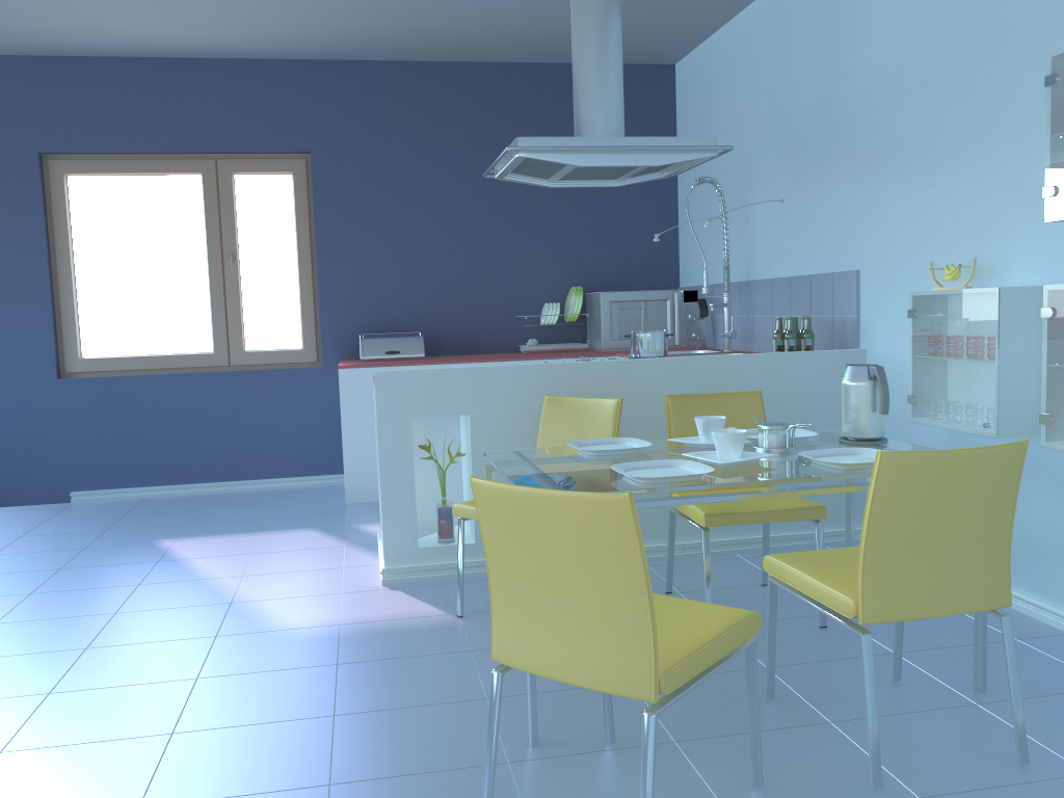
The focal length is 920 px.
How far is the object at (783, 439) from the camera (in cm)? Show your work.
Opposite edges: (757, 434), (817, 435)
Physical size ≈ 16.4 cm
Apparent size = √((817 - 757)² + (435 - 434)²) = 60 px
Distance from the camera = focal length × physical size / apparent size = 920 × 16.4 / 60 = 251.5 cm
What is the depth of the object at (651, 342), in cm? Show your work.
Opposite edges: (628, 336), (668, 335)
Physical size ≈ 16.6 cm
Apparent size = √((668 - 628)² + (336 - 335)²) = 40 px
Distance from the camera = focal length × physical size / apparent size = 920 × 16.6 / 40 = 381.8 cm
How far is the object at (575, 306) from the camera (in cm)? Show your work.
Opposite edges: (576, 286), (572, 322)
Physical size ≈ 22.1 cm
Apparent size = √((576 - 572)² + (322 - 286)²) = 36 px
Distance from the camera = focal length × physical size / apparent size = 920 × 22.1 / 36 = 564.8 cm
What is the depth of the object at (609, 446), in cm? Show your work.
Opposite edges: (572, 447), (651, 443)
Physical size ≈ 22.8 cm
Apparent size = √((651 - 572)² + (447 - 443)²) = 79 px
Distance from the camera = focal length × physical size / apparent size = 920 × 22.8 / 79 = 265.5 cm
